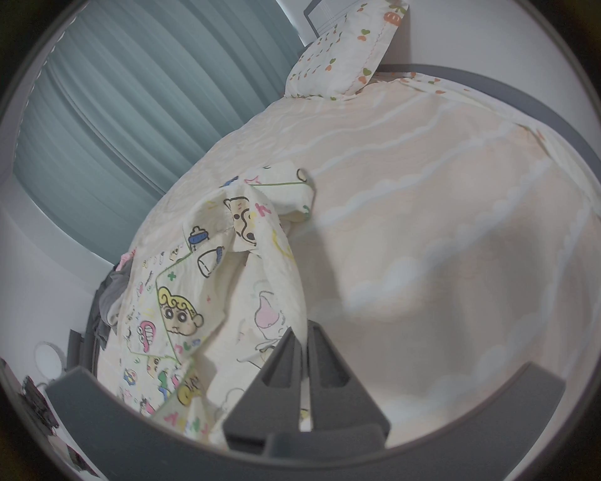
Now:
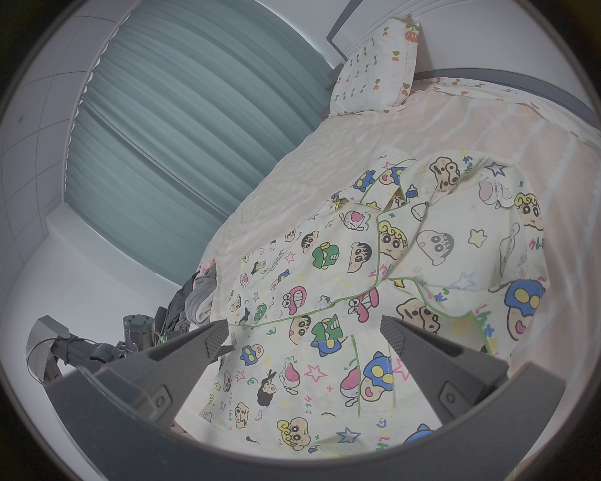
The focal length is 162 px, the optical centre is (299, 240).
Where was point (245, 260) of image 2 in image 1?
[145, 265]
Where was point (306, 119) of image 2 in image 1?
[264, 97]
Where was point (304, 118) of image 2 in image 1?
[261, 95]
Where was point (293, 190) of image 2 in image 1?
[205, 184]
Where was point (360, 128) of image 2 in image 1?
[296, 116]
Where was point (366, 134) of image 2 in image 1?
[295, 124]
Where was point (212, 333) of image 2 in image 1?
on the gripper
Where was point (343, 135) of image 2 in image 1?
[278, 122]
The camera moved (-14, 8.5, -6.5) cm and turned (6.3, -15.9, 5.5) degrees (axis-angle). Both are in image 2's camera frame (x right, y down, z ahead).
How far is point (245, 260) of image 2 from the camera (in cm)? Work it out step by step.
Same point in image 1: (145, 265)
Lens distortion: too large to triangulate
Estimated depth: about 50.0 cm
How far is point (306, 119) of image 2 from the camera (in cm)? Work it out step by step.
Same point in image 1: (264, 97)
Lens distortion: too large to triangulate
Estimated depth: about 122.1 cm
